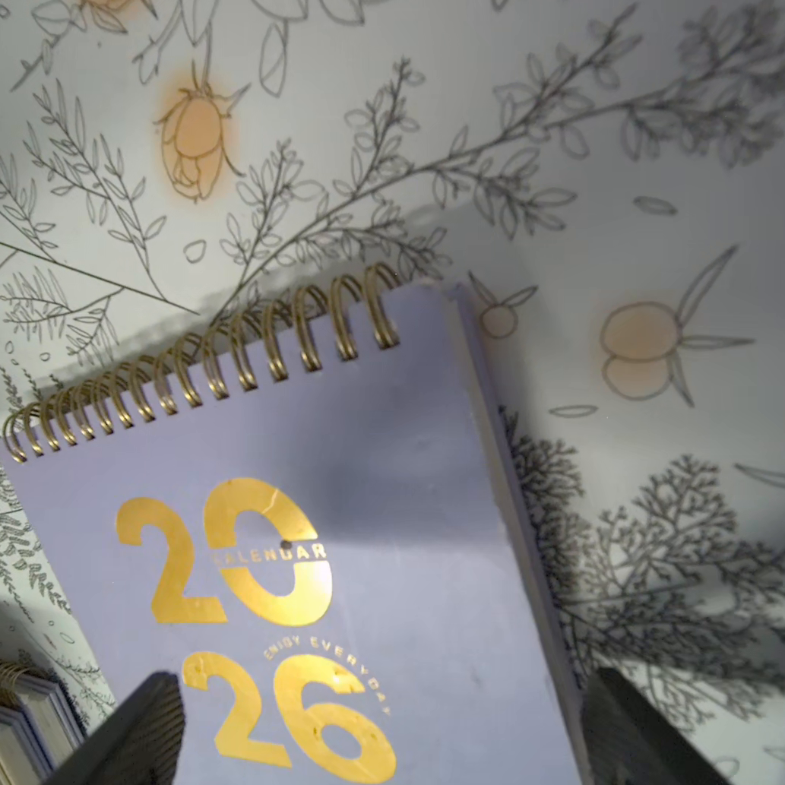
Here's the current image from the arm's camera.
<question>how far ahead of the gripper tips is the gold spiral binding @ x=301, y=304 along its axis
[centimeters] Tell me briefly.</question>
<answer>About 3.5 cm, forward only.</answer>
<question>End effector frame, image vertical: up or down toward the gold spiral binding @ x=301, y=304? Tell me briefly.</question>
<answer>Go up.</answer>
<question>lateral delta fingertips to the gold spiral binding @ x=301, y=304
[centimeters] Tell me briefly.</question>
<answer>Approximately 1.5 cm left.</answer>
